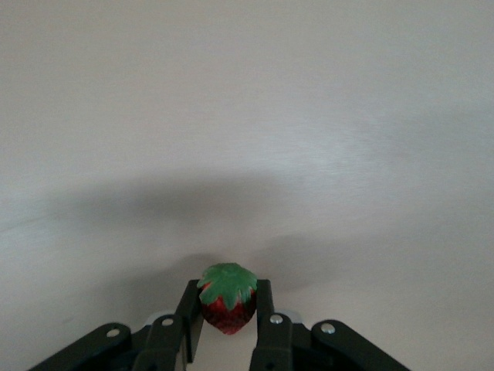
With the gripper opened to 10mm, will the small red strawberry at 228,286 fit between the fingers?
no
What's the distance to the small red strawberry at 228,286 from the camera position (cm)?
I'd estimate 13.9cm.
